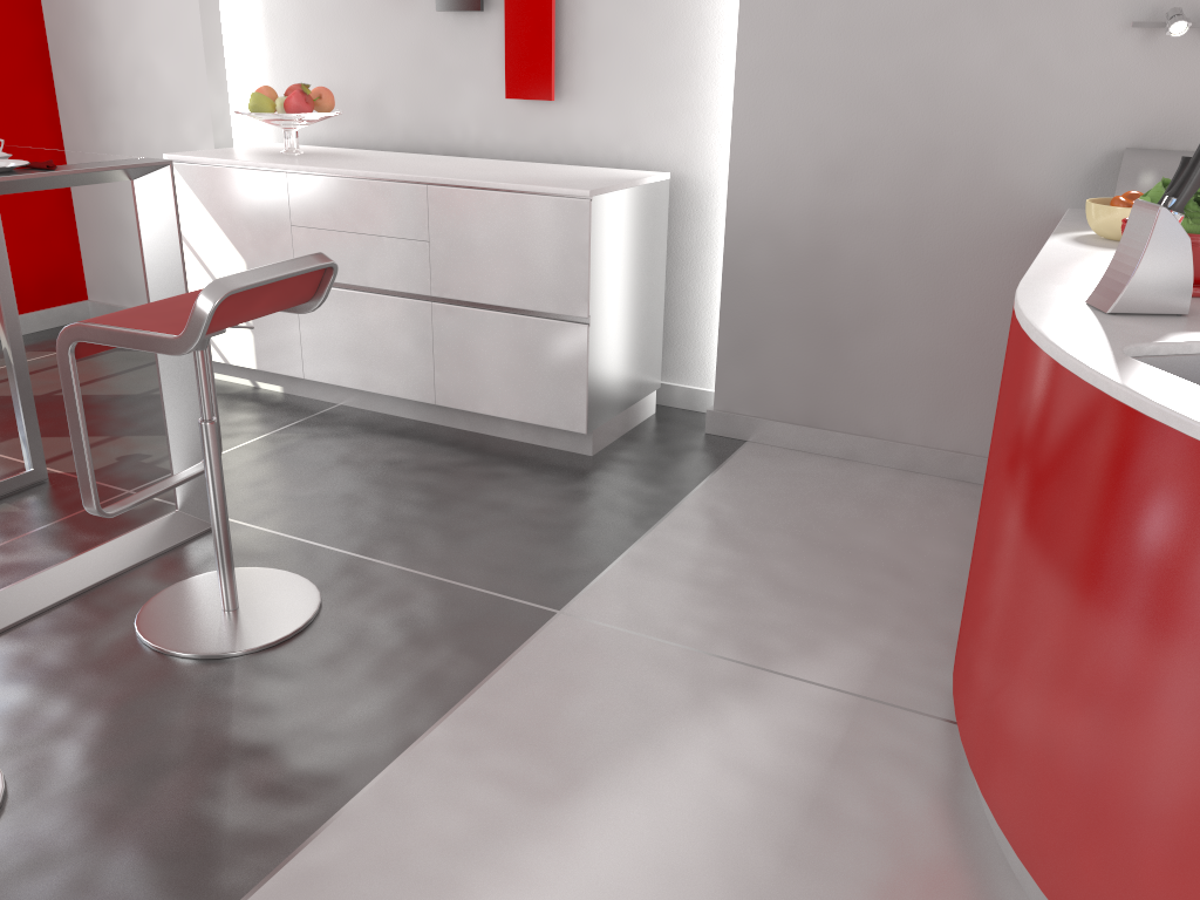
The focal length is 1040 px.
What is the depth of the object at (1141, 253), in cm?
174.3
